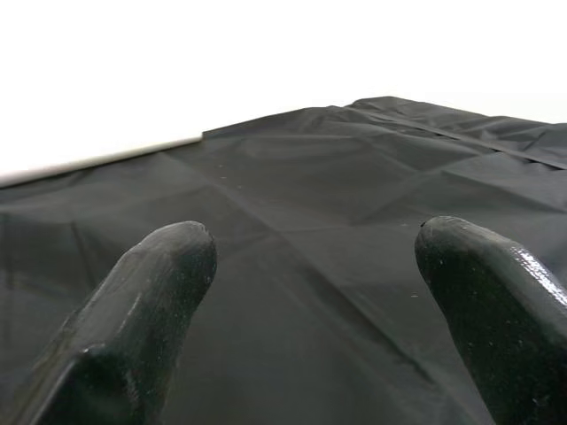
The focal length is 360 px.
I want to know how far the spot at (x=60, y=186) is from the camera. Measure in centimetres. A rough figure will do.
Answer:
Somewhere near 37 cm.
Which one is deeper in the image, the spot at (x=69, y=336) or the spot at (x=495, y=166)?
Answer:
That would be the spot at (x=495, y=166).
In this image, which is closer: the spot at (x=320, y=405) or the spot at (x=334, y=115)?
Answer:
It looks like the spot at (x=320, y=405) is nearer.
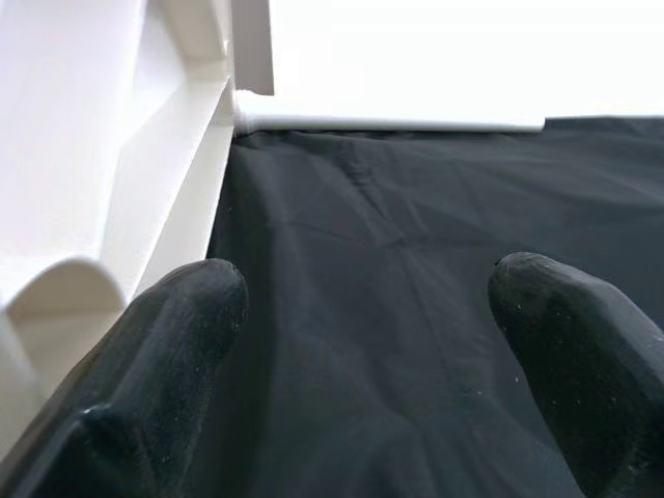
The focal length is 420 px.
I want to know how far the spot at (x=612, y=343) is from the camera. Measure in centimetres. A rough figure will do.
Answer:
Somewhere near 6 cm.
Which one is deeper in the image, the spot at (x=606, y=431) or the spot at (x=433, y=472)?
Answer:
That would be the spot at (x=433, y=472).
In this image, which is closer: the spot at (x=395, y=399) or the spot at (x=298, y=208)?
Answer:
It looks like the spot at (x=395, y=399) is nearer.
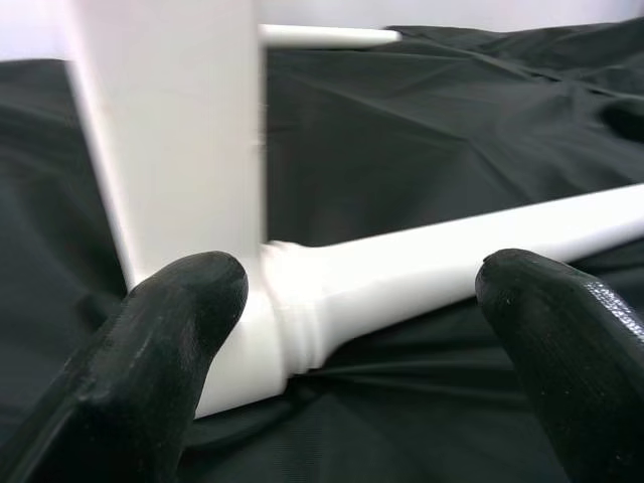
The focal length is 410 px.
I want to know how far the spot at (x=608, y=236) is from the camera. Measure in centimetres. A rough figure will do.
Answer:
Somewhere near 23 cm.
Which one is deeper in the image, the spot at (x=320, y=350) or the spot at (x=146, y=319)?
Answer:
That would be the spot at (x=320, y=350).
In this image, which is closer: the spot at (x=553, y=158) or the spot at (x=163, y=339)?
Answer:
It looks like the spot at (x=163, y=339) is nearer.
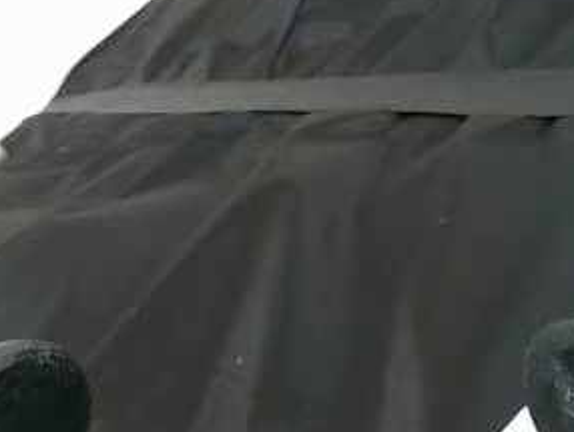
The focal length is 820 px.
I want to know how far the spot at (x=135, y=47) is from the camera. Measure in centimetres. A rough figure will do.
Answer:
Somewhere near 54 cm.
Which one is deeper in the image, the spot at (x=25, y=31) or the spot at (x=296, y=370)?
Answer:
That would be the spot at (x=25, y=31).
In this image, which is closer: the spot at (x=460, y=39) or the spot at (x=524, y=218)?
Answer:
It looks like the spot at (x=524, y=218) is nearer.
